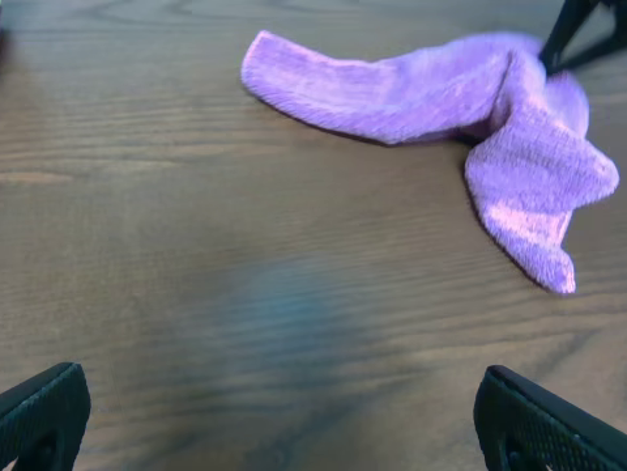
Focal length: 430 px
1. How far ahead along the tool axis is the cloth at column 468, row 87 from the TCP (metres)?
~0.259 metres
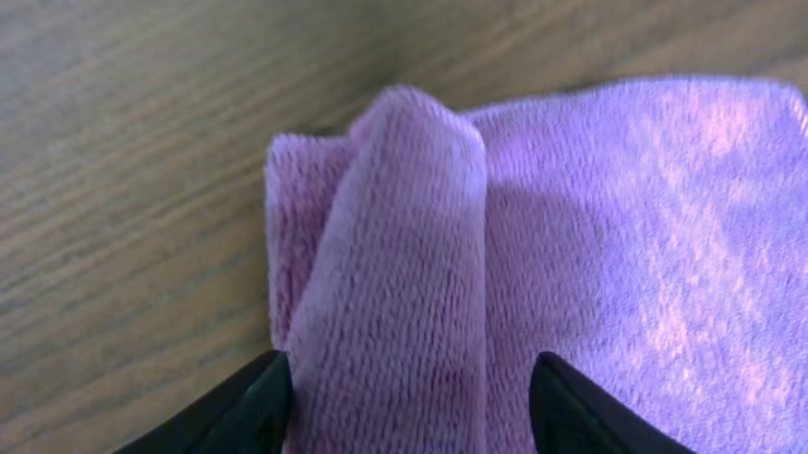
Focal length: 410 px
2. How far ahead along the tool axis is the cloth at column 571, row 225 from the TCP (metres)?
~0.044 metres
